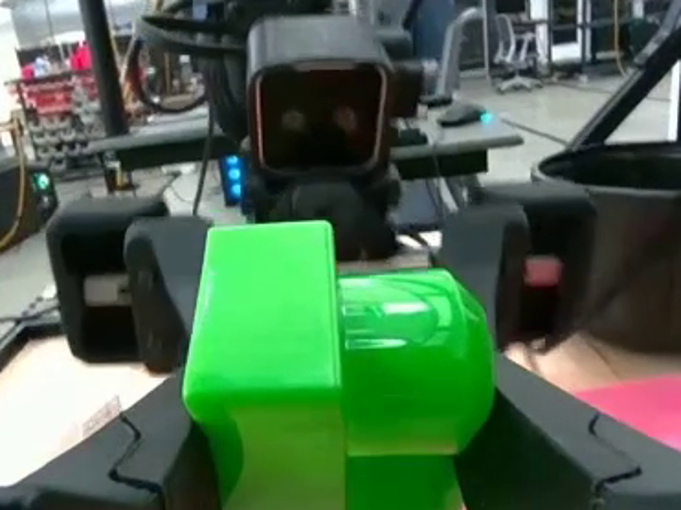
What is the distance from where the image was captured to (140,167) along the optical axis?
1080 mm

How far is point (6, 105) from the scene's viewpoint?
15.059 ft

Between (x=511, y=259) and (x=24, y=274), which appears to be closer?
(x=511, y=259)

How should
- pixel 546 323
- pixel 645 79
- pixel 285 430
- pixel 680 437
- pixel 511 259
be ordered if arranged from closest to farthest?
1. pixel 285 430
2. pixel 511 259
3. pixel 546 323
4. pixel 680 437
5. pixel 645 79

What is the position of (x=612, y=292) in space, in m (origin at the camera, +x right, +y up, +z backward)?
(0.197, -0.028, -0.454)

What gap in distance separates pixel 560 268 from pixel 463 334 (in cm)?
15.3

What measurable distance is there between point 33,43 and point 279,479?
5347mm

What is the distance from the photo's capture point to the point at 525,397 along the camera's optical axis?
0.08 meters

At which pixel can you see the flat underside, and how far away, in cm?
[226, 455], 7.3 cm

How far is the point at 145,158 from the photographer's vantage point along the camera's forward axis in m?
1.08

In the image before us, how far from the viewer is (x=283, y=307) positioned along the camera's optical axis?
73 millimetres

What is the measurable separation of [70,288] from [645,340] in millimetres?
419

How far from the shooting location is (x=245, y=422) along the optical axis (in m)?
0.07

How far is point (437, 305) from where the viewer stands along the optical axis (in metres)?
0.08

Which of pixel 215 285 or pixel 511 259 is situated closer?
pixel 215 285

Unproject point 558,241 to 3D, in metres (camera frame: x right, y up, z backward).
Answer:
(0.075, 0.005, -0.213)

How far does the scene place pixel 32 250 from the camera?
378.6 centimetres
